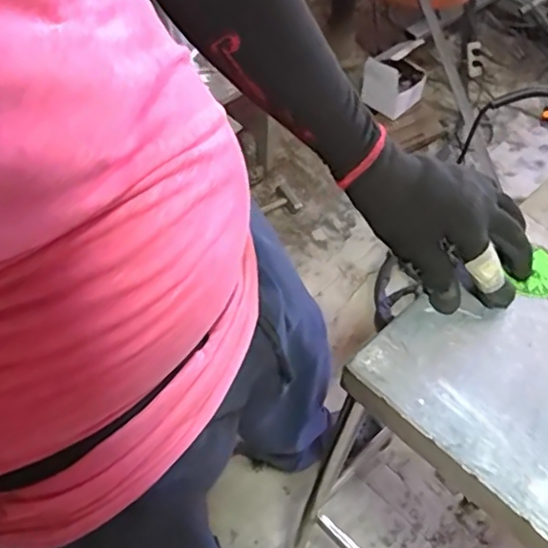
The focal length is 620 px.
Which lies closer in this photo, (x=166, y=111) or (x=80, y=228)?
(x=80, y=228)

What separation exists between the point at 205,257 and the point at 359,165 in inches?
8.34

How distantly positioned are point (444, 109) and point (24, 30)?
2.141 m

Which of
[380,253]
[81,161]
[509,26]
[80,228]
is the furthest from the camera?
[509,26]

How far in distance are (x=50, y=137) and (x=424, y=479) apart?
4.178ft

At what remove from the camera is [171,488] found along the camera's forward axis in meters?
0.452

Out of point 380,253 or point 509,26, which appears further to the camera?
point 509,26

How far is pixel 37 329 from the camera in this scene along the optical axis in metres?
0.297

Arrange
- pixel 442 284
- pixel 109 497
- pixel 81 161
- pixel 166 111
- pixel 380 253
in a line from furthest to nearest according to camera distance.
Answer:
pixel 380 253, pixel 442 284, pixel 109 497, pixel 166 111, pixel 81 161

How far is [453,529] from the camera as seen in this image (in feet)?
4.180

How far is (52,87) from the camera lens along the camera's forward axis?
24.8cm

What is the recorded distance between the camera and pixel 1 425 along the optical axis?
0.311m

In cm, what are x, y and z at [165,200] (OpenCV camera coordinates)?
(-5.3, -3.6, 31.9)

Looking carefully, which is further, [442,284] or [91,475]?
[442,284]

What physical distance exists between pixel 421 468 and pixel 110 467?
3.647 ft

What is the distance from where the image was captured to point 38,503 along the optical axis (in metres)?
0.367

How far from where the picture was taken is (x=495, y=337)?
1.773ft

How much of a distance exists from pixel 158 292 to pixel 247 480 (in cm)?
112.9

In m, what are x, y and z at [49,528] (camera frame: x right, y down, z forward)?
(-0.132, 0.151, 0.373)

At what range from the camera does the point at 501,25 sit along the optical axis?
7.929 ft

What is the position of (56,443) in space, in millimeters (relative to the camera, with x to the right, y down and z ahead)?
(-115, 91, 341)

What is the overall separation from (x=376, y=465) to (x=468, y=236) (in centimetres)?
95.8

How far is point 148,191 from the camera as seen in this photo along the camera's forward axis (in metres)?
0.311
